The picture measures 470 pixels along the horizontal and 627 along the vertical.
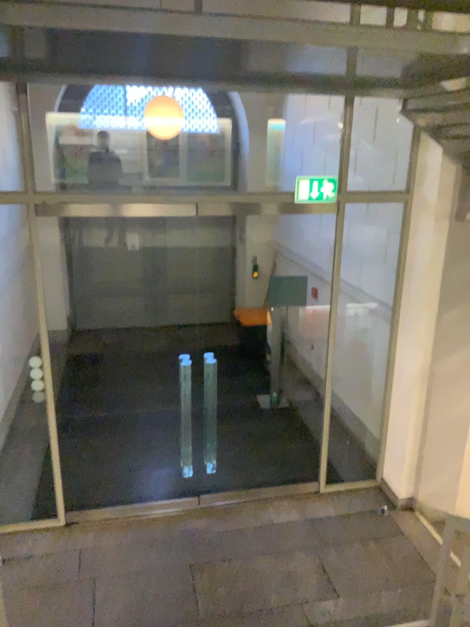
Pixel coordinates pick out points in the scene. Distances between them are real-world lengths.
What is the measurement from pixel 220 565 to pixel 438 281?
9.89 feet

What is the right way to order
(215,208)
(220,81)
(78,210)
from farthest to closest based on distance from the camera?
(215,208) → (78,210) → (220,81)

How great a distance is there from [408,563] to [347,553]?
0.50m

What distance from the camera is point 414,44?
7.97 feet

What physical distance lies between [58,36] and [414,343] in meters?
3.68

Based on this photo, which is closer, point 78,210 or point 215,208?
point 78,210

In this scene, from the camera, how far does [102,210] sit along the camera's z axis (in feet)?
13.9

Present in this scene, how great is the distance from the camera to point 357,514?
4.98m

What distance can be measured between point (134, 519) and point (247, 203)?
3067 mm

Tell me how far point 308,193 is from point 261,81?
1555mm

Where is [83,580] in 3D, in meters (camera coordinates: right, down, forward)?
(-1.20, 2.19, 4.19)

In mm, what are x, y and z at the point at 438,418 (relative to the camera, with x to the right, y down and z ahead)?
(1868, 1026, 4801)

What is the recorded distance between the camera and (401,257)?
186 inches

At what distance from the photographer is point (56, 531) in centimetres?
470

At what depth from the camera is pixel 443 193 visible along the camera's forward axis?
4281 millimetres

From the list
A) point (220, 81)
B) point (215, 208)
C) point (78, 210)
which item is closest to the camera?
point (220, 81)

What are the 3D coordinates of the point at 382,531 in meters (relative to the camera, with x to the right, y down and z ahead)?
(1.34, 2.04, 4.77)

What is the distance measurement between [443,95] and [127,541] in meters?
4.29

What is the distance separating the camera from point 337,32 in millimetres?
2387

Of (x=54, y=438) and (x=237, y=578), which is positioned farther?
(x=54, y=438)

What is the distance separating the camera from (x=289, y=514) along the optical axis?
16.3ft

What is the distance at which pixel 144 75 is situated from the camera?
2.96 metres
